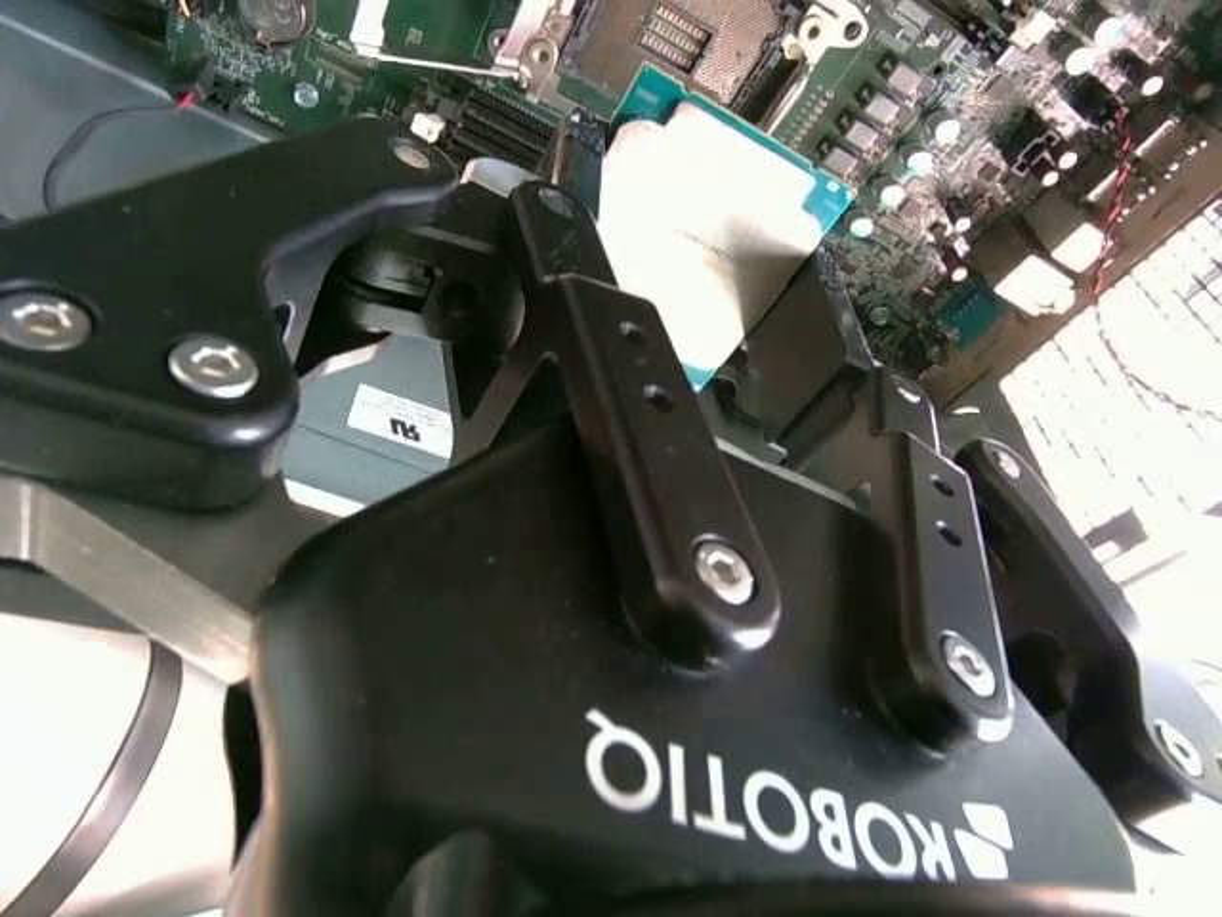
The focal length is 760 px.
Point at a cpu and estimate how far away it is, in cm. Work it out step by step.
Location: (716, 191)
Edge pixels: (606, 158), (779, 293)
Span in pixels = √((779 − 606)² + (293 − 158)²) = 219 px
Actual span ≈ 4.9 cm
Depth = focal length × actual span ÷ span in pixels = 760 × 4.9 ÷ 219 = 17.0 cm
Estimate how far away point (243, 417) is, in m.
0.07
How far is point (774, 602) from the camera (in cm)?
7.6
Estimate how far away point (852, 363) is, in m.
0.14
